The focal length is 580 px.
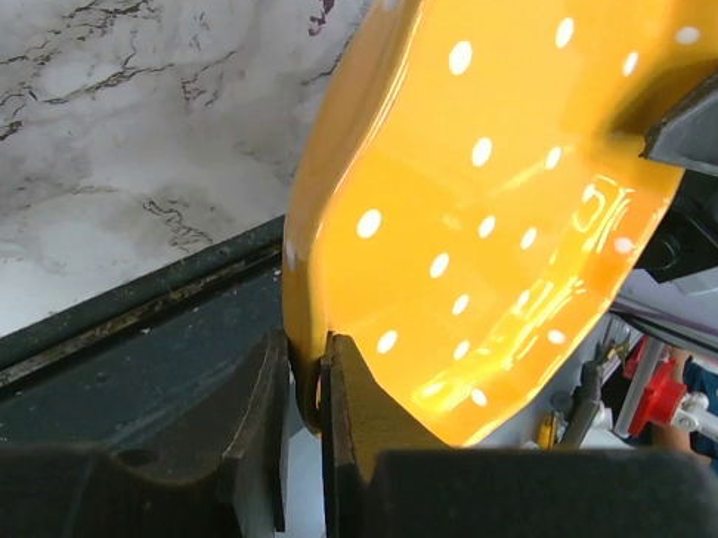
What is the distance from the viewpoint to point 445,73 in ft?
0.488

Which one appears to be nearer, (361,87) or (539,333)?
(361,87)

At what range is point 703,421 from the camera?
135.1cm

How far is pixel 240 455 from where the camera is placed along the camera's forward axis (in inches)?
2.81

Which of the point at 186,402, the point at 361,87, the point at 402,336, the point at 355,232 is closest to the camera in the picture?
the point at 361,87

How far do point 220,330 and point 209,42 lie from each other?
0.439 feet

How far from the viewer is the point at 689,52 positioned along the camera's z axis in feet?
0.678

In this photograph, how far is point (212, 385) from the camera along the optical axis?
293mm

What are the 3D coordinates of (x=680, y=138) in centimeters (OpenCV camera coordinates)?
(10.9, -4.5, 20.0)

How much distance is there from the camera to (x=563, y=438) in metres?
0.824

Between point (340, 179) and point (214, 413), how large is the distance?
0.163 ft

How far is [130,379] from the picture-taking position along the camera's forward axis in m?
0.251

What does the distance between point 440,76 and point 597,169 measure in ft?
0.327

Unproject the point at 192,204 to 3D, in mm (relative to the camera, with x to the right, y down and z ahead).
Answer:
(-70, -27, 240)

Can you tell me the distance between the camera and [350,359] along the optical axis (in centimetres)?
11.8

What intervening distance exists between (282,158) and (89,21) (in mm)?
105

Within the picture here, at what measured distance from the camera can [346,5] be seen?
26.3 cm

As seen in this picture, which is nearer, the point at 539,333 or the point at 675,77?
the point at 675,77

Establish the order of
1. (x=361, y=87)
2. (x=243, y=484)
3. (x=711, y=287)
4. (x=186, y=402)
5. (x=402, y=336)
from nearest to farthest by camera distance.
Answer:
(x=243, y=484)
(x=361, y=87)
(x=402, y=336)
(x=186, y=402)
(x=711, y=287)

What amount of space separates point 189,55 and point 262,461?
17.3 centimetres

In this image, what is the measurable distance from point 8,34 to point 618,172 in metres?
0.215

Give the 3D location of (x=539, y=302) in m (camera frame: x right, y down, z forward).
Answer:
(0.072, 0.013, 0.235)

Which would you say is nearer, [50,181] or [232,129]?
[50,181]
